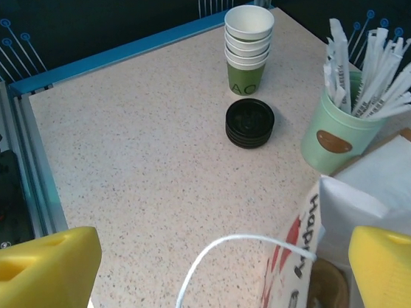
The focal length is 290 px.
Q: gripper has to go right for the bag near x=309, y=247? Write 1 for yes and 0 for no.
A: 1
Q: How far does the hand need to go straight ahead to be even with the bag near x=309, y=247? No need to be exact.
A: 9 cm
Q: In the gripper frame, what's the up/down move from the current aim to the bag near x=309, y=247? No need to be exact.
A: down by 10 cm
